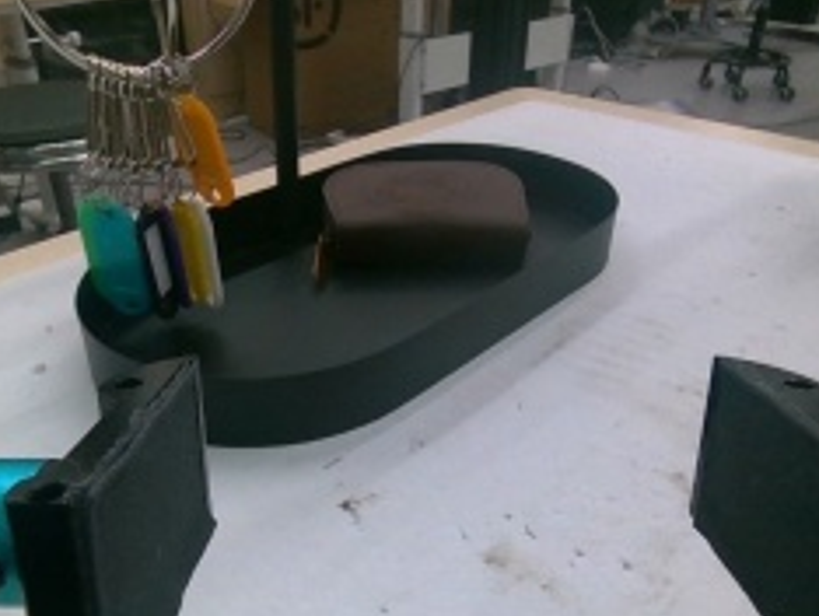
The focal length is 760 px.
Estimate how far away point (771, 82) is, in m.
3.232
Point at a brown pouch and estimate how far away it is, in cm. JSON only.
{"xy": [425, 215], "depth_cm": 38.1}
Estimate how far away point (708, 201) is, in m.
0.475
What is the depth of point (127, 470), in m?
0.080
